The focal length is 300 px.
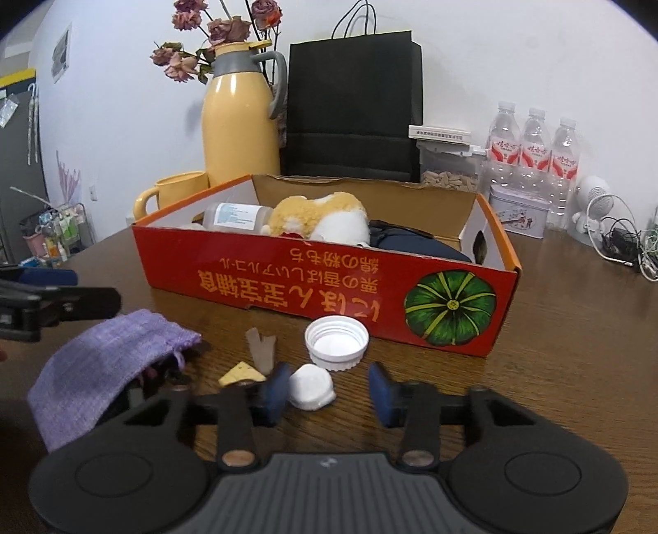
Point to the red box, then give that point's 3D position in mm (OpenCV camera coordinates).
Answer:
(287,283), at (-29, -9, 214)

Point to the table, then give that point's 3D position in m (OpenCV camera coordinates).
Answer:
(554, 349), at (0.183, 0.043, 0.196)

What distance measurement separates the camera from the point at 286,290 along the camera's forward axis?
0.718 ft

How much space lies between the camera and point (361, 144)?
0.494 metres

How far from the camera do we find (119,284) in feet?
0.960

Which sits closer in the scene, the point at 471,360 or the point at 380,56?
the point at 471,360

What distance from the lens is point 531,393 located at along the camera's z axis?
0.535 feet

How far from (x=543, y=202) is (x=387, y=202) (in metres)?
0.267

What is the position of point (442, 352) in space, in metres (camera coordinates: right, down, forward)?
(0.080, 0.040, 0.202)

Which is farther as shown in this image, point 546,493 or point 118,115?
point 118,115

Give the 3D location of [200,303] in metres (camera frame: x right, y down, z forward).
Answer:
(-0.114, 0.007, 0.256)

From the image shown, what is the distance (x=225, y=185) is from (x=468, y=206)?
12.37 inches

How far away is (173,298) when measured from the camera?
26.5cm

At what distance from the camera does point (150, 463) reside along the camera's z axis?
0.155 ft

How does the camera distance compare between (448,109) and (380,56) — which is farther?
(448,109)

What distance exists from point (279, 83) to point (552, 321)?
49.4 centimetres

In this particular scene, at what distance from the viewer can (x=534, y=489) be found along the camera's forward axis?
39 millimetres

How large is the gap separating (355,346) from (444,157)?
15.19 inches

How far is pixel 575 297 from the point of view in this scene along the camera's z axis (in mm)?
263
